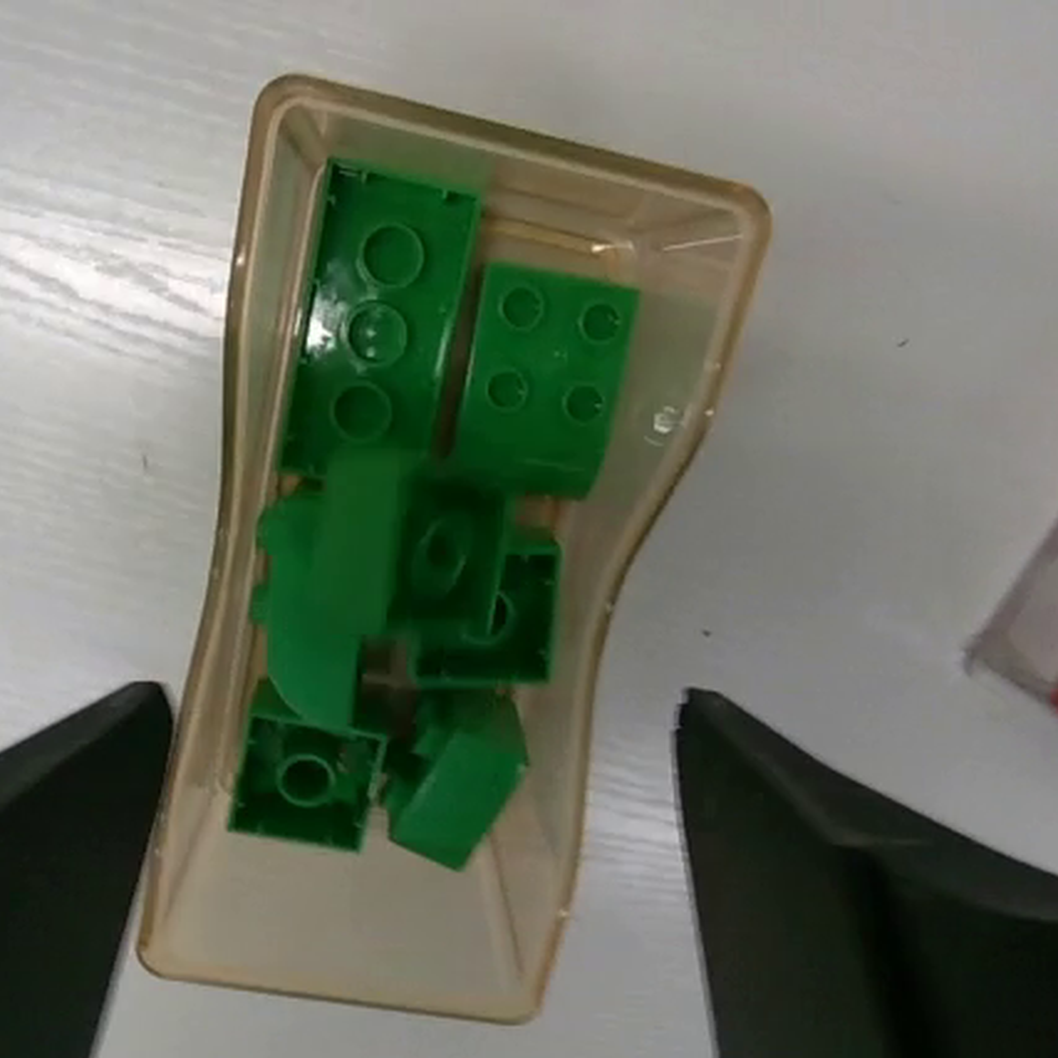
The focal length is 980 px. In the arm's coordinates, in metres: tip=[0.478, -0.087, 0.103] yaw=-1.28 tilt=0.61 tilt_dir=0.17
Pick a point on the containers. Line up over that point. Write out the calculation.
Containers: at (372, 937)
Going straight down, the gripper lands at: (398, 632)
Offset right in the image ≈ -0.006 m
Offset up in the image ≈ -0.068 m
Image right, in the arm's axes = (cos(yaw), sin(yaw)) = (cos(-1.28), sin(-1.28)) = (0.287, -0.958)
Image up, in the arm's axes = (-sin(yaw), cos(yaw)) = (0.958, 0.287)
Move = offset right × image right + offset up × image up = -0.006 × (0.287, -0.958) + (-0.068) × (0.958, 0.287) = (-0.067, -0.014) m
New position = tip + move = (0.478, -0.087) + (-0.067, -0.014) = (0.411, -0.101) m
Distance to move = √((-0.067)² + (-0.014)²) = 0.068 m
Lined up to begin with (within 0.02 m)? 0.068 ≥ 0.02, so no
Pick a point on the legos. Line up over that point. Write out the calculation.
Legos: at (529, 377)
Going straight down, the gripper lands at: (398, 632)
Offset right in the image ≈ 0.027 m
Offset up in the image ≈ 0.047 m
Image right, in the arm's axes = (cos(yaw), sin(yaw)) = (cos(-1.28), sin(-1.28)) = (0.287, -0.958)
Image up, in the arm's axes = (-sin(yaw), cos(yaw)) = (0.958, 0.287)
Move = offset right × image right + offset up × image up = 0.027 × (0.287, -0.958) + 0.047 × (0.958, 0.287) = (0.053, -0.012) m
New position = tip + move = (0.478, -0.087) + (0.053, -0.012) = (0.531, -0.099) m
Distance to move = √(0.053² + (-0.012)²) = 0.054 m
Lined up to begin with (within 0.02 m)? 0.054 ≥ 0.02, so no
